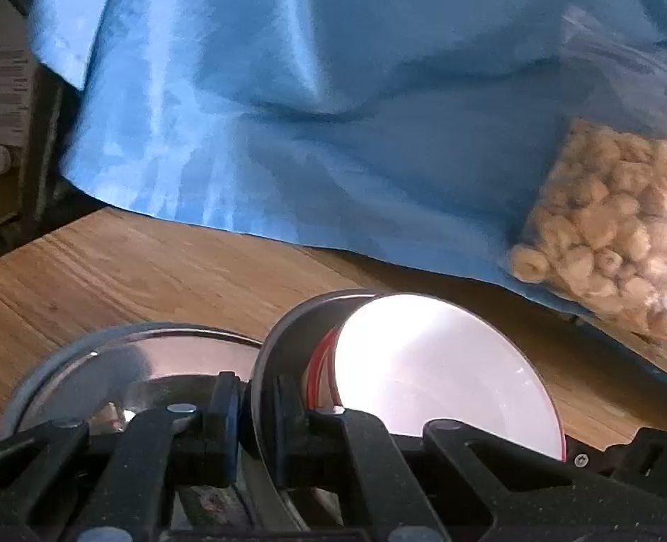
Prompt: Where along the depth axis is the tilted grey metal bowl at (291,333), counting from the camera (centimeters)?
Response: 15.8 centimeters

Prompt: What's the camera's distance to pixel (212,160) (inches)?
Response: 15.1 inches

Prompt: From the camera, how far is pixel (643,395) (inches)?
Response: 17.6 inches

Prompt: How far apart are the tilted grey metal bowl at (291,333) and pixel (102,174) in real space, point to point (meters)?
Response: 0.224 meters

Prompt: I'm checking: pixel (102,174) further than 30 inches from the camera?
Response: Nope

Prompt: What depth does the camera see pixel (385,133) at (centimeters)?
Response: 42.3 centimeters

